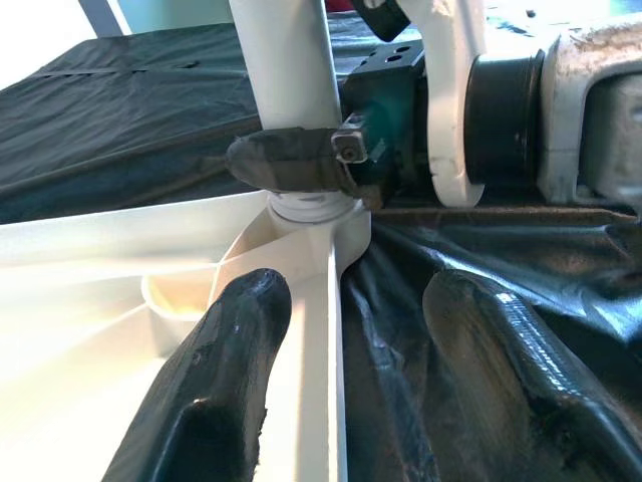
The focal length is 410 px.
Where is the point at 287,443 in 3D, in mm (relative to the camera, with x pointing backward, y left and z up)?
(-134, 13, -66)

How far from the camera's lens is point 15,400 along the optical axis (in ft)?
0.482

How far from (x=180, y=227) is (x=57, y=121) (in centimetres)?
25.0

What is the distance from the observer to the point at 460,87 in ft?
0.377

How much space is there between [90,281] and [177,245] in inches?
1.76

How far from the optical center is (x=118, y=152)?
0.287m

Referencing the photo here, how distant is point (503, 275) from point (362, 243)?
63mm

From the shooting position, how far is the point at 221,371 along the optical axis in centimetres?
6.4

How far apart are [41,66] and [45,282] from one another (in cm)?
47.9

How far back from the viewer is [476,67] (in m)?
0.121

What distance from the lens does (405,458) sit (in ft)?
0.425

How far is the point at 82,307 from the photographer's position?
6.95 inches

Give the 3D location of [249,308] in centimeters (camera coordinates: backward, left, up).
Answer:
(-8.0, 1.5, -1.3)

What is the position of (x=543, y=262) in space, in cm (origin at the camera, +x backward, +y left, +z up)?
(-17.9, -9.6, -0.9)

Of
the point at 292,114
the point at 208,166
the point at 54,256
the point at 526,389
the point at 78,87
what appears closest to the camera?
the point at 526,389

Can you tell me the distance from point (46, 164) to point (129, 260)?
156mm

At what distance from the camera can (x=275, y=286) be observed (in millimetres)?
96

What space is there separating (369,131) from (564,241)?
0.118 m

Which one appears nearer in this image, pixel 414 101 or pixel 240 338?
pixel 240 338

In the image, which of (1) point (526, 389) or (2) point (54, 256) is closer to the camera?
(1) point (526, 389)

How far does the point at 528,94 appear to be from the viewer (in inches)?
4.37

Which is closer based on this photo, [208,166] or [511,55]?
[511,55]

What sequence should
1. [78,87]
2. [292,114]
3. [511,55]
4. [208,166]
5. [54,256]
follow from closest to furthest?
[511,55]
[292,114]
[54,256]
[208,166]
[78,87]
